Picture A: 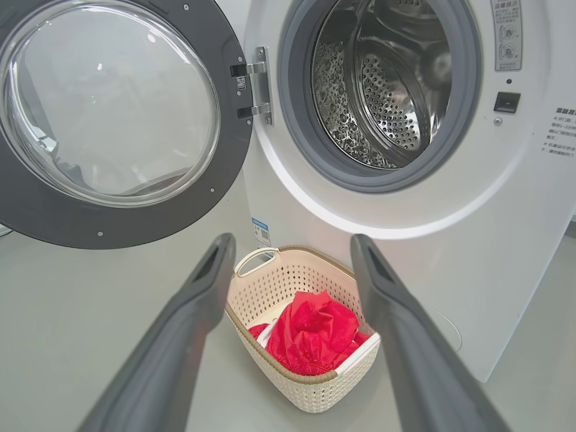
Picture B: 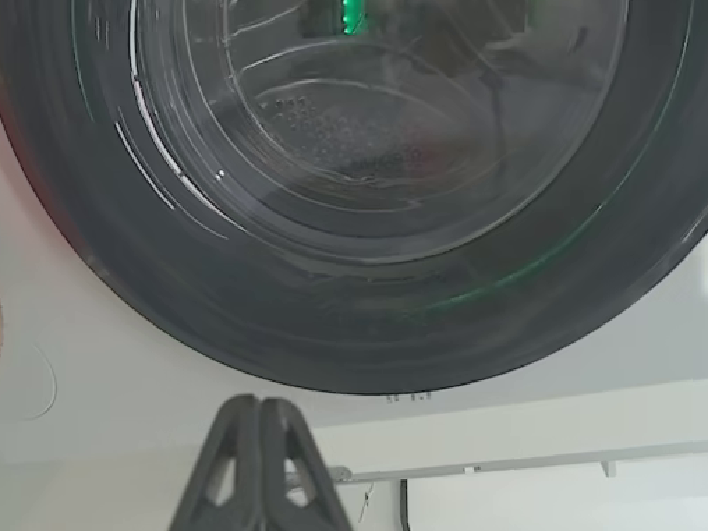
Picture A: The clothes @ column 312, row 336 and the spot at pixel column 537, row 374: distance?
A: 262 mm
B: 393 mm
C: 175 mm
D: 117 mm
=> B
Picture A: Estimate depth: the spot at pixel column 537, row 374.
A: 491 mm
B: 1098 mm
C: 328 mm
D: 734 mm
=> A
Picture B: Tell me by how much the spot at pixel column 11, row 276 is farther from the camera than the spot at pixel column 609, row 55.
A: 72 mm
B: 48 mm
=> A
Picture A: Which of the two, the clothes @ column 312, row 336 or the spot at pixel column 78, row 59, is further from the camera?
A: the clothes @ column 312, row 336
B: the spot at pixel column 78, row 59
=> A
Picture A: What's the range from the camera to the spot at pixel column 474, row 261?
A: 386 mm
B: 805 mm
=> A
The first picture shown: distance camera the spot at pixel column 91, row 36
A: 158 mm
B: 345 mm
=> B
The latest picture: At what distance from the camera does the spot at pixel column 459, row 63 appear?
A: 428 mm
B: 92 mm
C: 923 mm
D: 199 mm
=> A
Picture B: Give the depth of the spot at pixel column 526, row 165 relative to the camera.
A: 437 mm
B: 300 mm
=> A
